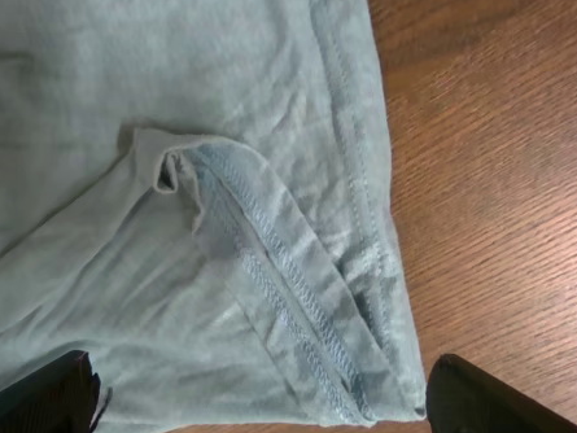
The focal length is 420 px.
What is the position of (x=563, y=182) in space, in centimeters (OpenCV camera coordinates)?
(10.6, -1.3, 16.9)

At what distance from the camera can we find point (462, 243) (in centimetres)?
17.7

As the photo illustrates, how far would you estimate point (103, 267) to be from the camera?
195mm

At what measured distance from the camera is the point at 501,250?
0.575 ft

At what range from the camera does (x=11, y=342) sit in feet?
0.682

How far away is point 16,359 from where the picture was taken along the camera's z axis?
0.209 metres

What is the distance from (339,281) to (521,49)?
0.370 feet

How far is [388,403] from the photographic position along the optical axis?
17.3 centimetres

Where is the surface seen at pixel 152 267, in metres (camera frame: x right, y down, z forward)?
(-0.064, 0.024, 0.192)

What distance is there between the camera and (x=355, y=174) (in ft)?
0.563

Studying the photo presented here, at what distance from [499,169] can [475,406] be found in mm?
118

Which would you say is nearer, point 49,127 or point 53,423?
point 53,423

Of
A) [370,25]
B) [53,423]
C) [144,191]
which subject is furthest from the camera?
[144,191]

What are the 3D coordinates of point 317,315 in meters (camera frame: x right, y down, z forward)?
(0.012, 0.043, 0.183)

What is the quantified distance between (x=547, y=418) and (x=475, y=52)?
5.48 inches

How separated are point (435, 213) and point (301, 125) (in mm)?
65

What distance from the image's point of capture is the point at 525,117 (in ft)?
0.546

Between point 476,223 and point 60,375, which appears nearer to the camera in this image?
point 60,375

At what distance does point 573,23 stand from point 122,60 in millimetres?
178

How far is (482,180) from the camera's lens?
172 mm

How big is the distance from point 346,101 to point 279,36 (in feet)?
0.124

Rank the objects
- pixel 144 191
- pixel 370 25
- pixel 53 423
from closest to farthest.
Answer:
pixel 53 423 < pixel 370 25 < pixel 144 191

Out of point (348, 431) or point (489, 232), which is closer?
point (489, 232)
